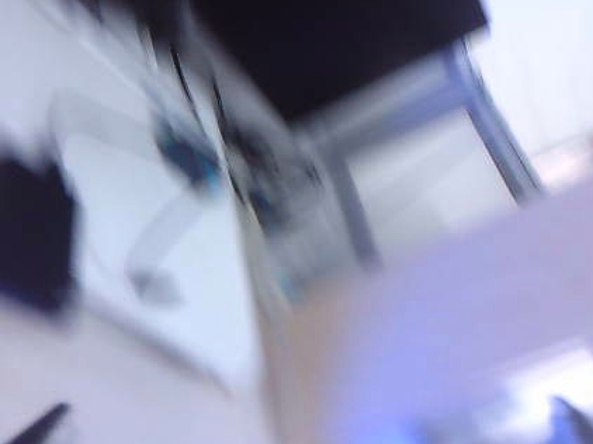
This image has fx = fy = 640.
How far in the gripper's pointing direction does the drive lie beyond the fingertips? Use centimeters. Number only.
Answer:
26.9
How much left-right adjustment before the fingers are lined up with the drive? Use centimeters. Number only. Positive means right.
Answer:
-21.7
